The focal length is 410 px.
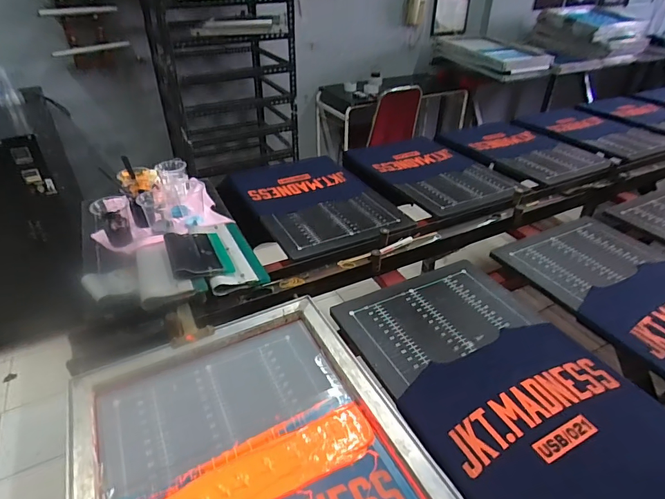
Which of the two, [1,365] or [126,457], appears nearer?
[126,457]

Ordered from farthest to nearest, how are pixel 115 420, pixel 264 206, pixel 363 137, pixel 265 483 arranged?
pixel 363 137
pixel 264 206
pixel 115 420
pixel 265 483

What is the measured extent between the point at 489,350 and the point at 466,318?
3.33 inches

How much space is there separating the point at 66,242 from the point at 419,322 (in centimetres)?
154.6

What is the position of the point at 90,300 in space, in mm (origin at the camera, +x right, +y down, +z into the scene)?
(-517, 110, 870)

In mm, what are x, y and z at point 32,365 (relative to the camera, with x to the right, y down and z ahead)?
(-1253, 486, 1702)

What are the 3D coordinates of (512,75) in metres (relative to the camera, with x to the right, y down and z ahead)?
(1.006, -0.972, 2.280)

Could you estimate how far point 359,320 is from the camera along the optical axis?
85.8cm

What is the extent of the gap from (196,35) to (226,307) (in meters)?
1.32

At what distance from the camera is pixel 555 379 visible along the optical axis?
0.73 m

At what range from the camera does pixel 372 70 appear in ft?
8.65

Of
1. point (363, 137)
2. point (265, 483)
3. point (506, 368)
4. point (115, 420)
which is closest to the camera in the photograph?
point (265, 483)

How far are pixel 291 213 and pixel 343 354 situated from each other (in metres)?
0.58

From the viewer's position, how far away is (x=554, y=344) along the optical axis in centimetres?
81.6

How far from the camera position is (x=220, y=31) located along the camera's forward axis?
1.69 m

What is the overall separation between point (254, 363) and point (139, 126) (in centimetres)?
183.7

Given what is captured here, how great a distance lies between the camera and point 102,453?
632 millimetres

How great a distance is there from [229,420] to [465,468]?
0.38 meters

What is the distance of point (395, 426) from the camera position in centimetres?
62.4

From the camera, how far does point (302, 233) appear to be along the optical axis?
1124mm

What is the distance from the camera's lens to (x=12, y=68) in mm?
1852

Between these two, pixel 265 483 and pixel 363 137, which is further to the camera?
pixel 363 137

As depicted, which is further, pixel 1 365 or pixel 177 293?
pixel 1 365
